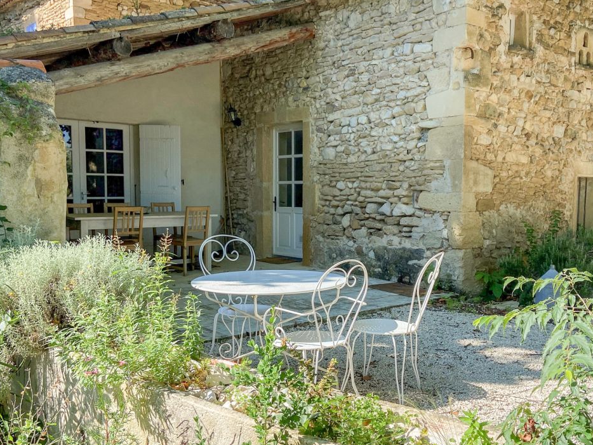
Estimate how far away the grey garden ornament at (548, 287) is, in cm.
590.2
